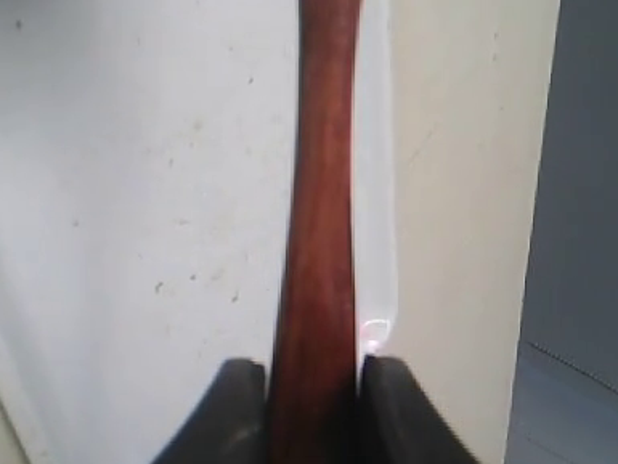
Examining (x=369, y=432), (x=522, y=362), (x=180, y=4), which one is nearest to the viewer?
(x=369, y=432)

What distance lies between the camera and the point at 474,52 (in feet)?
1.319

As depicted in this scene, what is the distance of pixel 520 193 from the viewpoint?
0.510m

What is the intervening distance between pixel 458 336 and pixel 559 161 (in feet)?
1.252

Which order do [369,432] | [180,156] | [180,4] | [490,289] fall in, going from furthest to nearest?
[490,289] > [180,156] > [180,4] > [369,432]

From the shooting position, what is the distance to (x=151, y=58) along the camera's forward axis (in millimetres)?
248

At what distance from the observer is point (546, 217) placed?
88.5 cm

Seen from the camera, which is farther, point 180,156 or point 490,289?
point 490,289

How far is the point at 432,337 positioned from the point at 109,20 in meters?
0.316

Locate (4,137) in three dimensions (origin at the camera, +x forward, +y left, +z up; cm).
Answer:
(22.0, 8.4, 2.6)

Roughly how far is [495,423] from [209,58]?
1.520 ft

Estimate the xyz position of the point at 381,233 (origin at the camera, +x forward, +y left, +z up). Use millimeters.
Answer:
(384, -35, -1)

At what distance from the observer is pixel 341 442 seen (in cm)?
11.2

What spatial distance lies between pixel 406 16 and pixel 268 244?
11.8cm

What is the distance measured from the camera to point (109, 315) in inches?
10.77

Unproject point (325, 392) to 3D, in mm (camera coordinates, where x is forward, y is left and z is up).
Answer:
(110, -2, -22)

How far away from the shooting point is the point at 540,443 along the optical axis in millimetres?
1037

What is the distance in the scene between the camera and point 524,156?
1.622 ft

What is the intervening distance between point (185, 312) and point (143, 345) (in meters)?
0.020

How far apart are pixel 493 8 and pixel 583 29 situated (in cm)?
37.3

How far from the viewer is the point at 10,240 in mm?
234

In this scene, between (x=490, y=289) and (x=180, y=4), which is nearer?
(x=180, y=4)

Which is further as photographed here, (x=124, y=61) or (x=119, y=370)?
(x=119, y=370)
